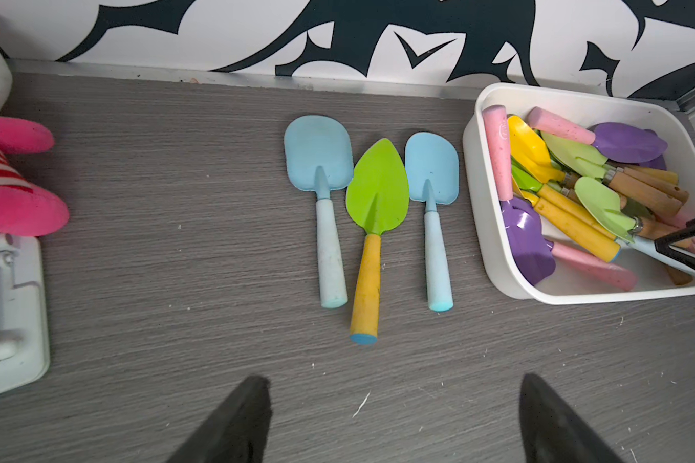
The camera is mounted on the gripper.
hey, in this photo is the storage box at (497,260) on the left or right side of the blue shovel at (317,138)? right
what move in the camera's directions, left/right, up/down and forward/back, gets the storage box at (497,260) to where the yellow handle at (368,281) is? left 13.5 cm, down 1.5 cm, back 3.1 cm
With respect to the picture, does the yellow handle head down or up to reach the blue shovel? up
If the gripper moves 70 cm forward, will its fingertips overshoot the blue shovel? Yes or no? yes
